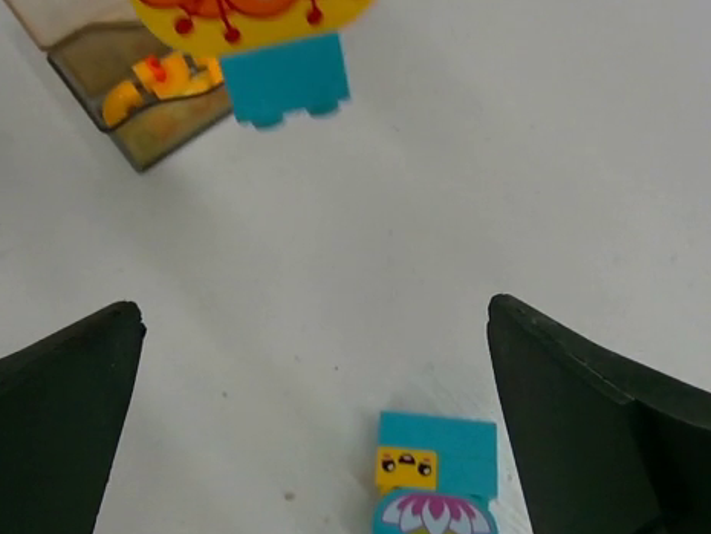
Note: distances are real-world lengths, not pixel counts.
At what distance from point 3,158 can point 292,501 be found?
0.315m

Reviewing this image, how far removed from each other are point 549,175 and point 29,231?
361 millimetres

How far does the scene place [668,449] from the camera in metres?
0.070

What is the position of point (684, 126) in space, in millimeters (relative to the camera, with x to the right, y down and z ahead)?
(234, -100, 430)

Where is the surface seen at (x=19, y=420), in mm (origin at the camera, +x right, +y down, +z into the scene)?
(-52, 23, 92)

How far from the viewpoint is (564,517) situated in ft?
0.340

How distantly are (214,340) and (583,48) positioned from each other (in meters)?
0.344

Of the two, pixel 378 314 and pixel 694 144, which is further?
pixel 694 144

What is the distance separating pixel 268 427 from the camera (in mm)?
364

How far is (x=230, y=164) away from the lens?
1.384ft

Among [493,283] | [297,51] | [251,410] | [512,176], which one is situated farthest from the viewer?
[512,176]

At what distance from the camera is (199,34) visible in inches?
5.70

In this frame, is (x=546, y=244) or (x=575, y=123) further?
(x=575, y=123)

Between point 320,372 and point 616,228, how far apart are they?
21.7cm

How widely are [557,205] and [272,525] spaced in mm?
269

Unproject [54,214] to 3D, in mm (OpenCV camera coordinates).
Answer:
(-209, -36, 410)

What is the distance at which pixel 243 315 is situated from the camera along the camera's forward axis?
38.6 cm

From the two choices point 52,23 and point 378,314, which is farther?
point 52,23

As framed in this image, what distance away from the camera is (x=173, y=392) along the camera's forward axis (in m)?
0.370

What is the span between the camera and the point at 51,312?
387 mm

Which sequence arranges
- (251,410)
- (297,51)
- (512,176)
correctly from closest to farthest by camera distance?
(297,51) → (251,410) → (512,176)

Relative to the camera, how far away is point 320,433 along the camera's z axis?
36.3 cm

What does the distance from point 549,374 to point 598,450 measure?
0.020 m
